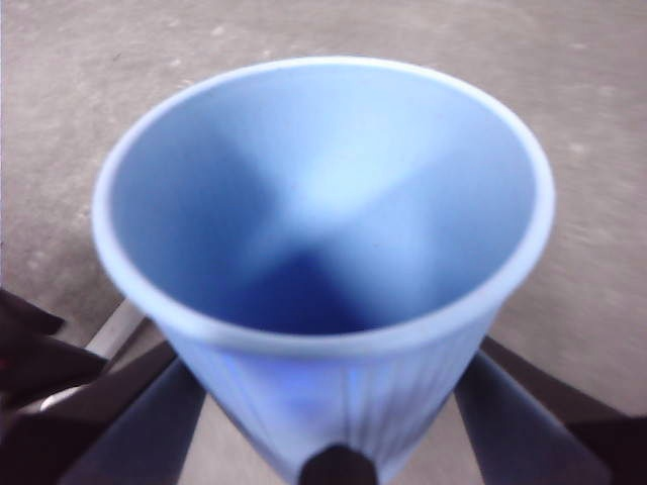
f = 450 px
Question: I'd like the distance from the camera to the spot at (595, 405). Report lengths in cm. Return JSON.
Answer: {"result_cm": 8.6}

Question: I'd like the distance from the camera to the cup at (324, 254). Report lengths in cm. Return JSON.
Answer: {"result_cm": 13.5}

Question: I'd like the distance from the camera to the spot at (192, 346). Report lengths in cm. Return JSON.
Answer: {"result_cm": 6.1}

